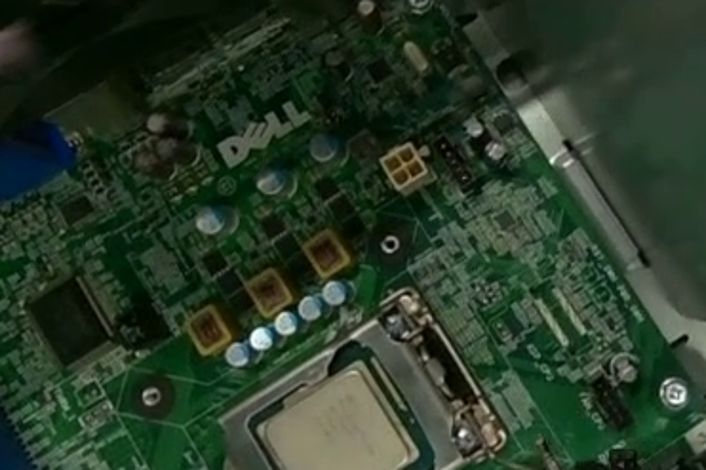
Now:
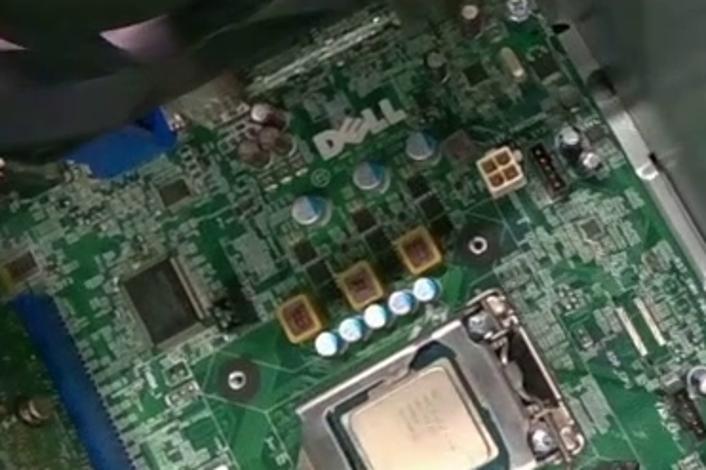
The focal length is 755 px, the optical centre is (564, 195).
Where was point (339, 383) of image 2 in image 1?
[255, 393]
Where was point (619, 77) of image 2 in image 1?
[529, 64]
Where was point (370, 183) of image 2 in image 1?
[273, 188]
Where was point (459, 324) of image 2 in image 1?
[377, 323]
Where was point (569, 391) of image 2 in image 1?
[491, 386]
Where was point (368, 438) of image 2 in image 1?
[285, 447]
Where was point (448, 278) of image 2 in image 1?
[361, 280]
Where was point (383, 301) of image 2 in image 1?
[293, 307]
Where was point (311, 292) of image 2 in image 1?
[221, 302]
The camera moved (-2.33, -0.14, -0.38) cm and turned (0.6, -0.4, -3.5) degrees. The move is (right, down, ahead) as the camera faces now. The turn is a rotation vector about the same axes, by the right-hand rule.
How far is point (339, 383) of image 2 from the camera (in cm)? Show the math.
In image 1: (255, 393)
Lens distortion: small
Corrected for the turn = (255, 393) rotated by (-0.6, 0.4, 3.5) degrees = (249, 382)
Disparity in x = 249 - 339 = -90 px
Pixels from centre = 249 - 564 = -315 px
Depth = (focal length * move right - pixels from centre * move ahead) / disparity = (755 * (-2.33) - (-315) * (-0.38)) / (-90) = (-1759.15 - 119.7) / (-90) = -1878.85 / (-90) = 20.9 cm
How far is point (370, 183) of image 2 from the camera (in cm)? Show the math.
In image 1: (273, 188)
Lens distortion: small
Corrected for the turn = (273, 188) rotated by (-0.6, 0.4, 3.5) degrees = (280, 178)
Disparity in x = 280 - 370 = -90 px
Pixels from centre = 280 - 564 = -284 px
Depth = (focal length * move right - pixels from centre * move ahead) / disparity = (755 * (-2.33) - (-284) * (-0.38)) / (-90) = (-1759.15 - 107.92) / (-90) = -1867.07 / (-90) = 20.7 cm
